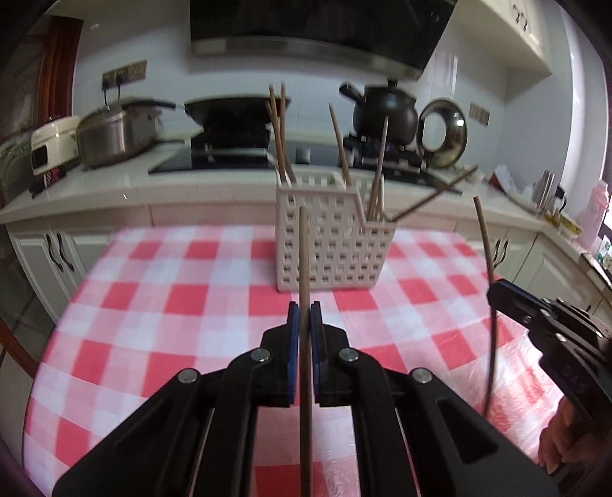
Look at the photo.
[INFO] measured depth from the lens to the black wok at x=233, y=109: 47.8 cm
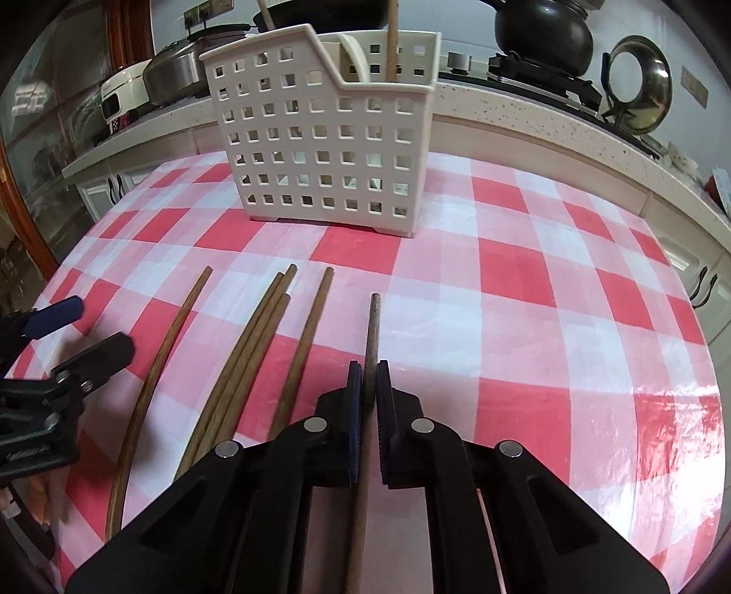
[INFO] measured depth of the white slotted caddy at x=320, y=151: 15.8 cm
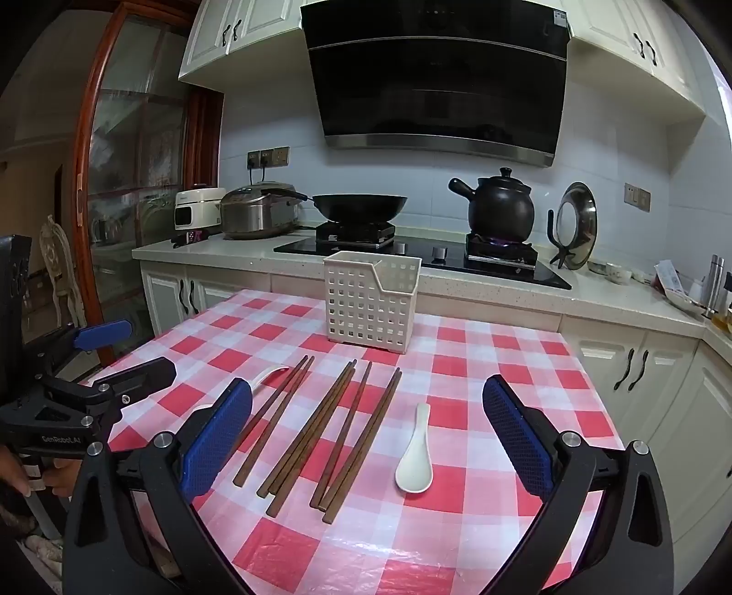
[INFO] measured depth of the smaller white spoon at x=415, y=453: 25.7 cm
